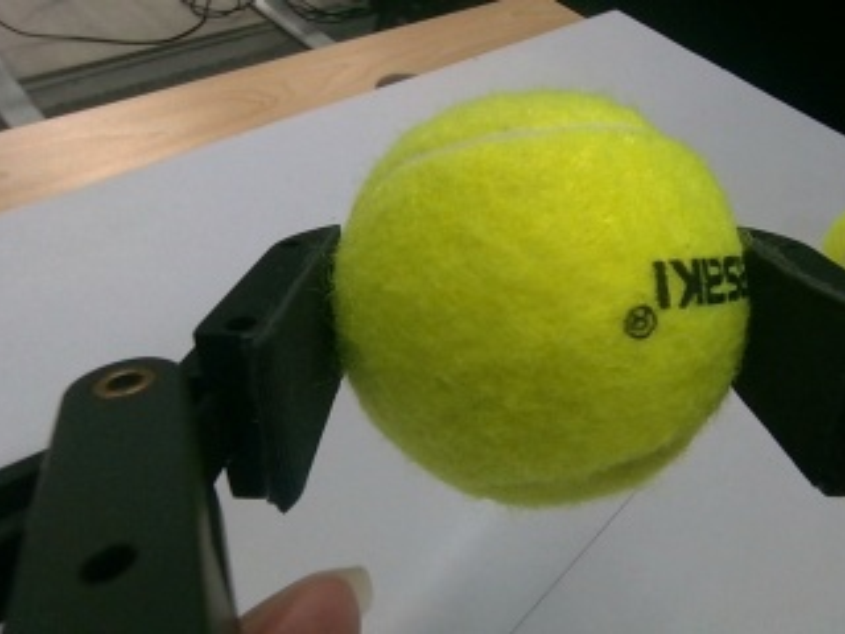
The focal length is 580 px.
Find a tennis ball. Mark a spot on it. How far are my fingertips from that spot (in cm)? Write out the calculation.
Where the fingertips would meet: pixel (521, 292), depth ~ 10.8 cm
Tennis ball: pixel (540, 305), depth ~ 7.8 cm
Forward = object depth - fingertip depth = 7.8 - 10.8 = -3.0 cm
Right of the fingertips ~ 0.1 cm
Down from the fingertips ~ 0.3 cm
Straight-line distance = sqrt(forward**2 + right**2 + down**2) = sqrt((-3.0)**2 + 0.1**2 + 0.3**2) = 3.0 cm
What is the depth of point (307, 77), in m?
0.437
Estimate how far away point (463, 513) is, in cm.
22.0
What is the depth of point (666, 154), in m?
0.088
